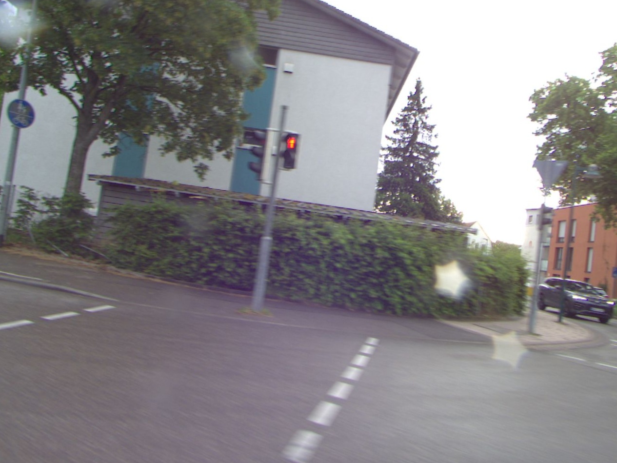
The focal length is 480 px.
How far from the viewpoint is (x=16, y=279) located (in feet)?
25.3

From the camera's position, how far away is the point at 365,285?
1046 centimetres

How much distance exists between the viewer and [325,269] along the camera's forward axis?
1014 centimetres

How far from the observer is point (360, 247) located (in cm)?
1040

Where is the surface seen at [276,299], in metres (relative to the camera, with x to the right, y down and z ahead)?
(-0.64, 1.33, 9.88)

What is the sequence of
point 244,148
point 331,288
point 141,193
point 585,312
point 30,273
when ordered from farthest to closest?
point 585,312 > point 244,148 > point 141,193 > point 331,288 > point 30,273

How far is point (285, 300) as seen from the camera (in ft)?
32.3

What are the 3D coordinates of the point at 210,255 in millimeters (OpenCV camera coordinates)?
(-1970, 461, 9962)

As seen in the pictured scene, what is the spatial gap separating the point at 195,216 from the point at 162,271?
127 cm

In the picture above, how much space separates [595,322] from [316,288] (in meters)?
15.2

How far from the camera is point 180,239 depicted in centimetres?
1024

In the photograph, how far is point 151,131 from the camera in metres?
10.2

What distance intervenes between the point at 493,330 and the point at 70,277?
8.61 metres

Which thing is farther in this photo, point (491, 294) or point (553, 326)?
point (553, 326)

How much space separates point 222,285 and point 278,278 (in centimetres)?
119

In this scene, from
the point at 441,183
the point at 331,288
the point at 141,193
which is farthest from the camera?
the point at 441,183

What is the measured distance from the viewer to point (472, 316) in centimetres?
1213

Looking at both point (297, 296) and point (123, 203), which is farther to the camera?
point (123, 203)

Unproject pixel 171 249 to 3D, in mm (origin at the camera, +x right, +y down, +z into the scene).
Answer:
(-2780, 357, 10128)

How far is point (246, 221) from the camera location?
10252 millimetres

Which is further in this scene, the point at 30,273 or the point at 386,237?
the point at 386,237

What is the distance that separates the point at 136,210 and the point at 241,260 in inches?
157

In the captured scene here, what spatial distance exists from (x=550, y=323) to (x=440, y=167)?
26685 mm
